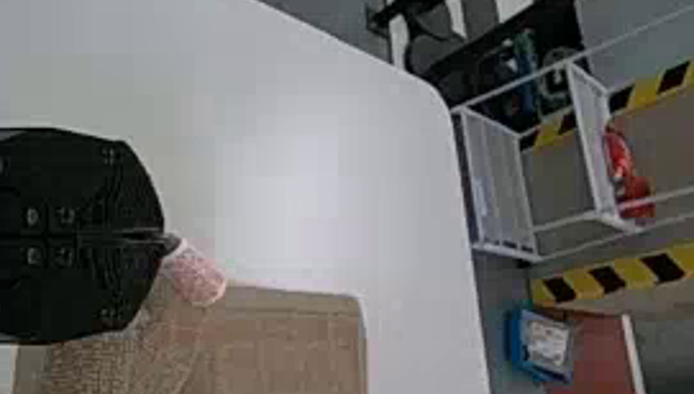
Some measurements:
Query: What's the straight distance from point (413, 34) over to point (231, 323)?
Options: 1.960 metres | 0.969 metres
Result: 1.960 metres
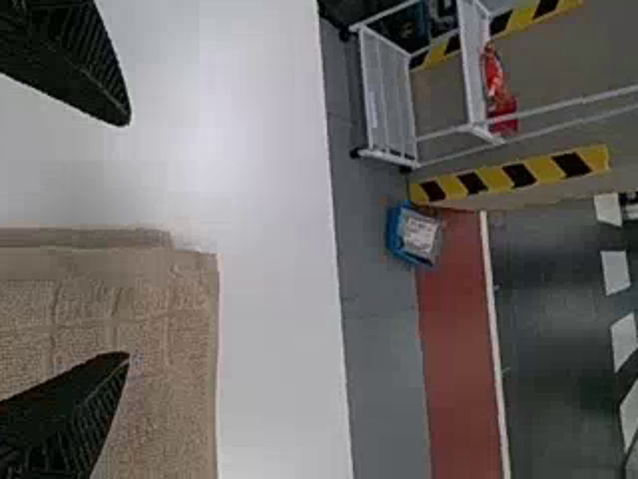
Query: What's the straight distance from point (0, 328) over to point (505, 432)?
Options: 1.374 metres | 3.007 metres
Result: 3.007 metres
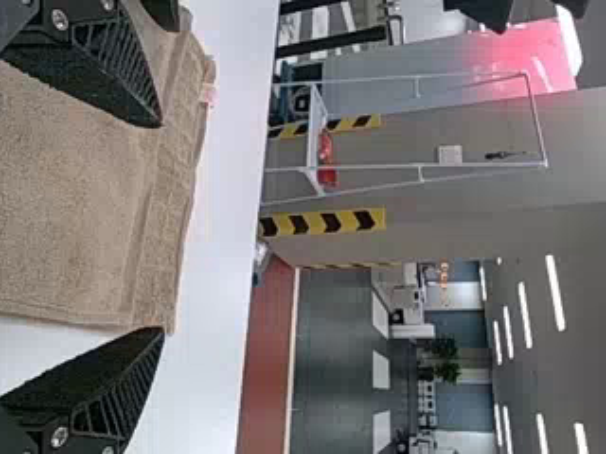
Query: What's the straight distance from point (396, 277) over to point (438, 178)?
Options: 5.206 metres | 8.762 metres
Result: 5.206 metres
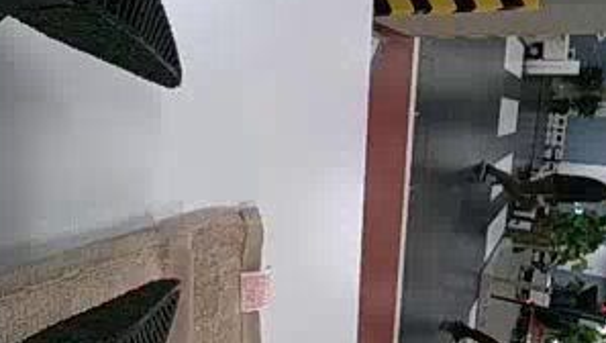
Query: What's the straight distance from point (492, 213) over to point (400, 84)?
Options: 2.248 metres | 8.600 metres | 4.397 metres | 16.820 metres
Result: 4.397 metres
